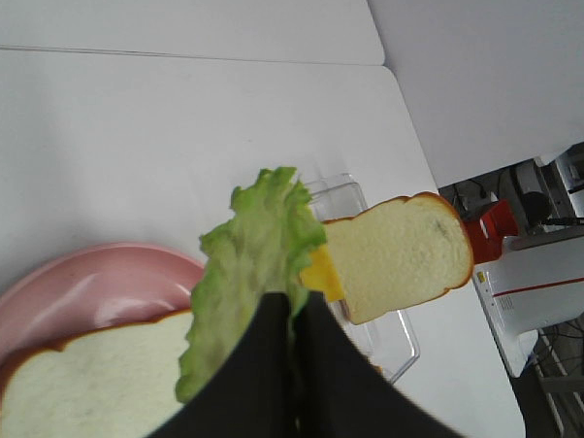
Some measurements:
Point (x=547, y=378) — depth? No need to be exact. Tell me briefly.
About 274 centimetres.

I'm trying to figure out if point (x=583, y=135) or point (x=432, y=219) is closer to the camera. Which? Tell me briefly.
Should be point (x=432, y=219).

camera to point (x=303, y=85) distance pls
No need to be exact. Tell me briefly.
56 centimetres from the camera.

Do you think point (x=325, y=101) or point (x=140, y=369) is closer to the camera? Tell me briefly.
Point (x=140, y=369) is closer.

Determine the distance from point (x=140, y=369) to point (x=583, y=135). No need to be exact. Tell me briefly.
About 59 centimetres, straight-line.

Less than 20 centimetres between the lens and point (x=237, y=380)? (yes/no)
Yes

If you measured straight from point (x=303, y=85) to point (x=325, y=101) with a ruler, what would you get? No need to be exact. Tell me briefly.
The distance is about 4 centimetres.

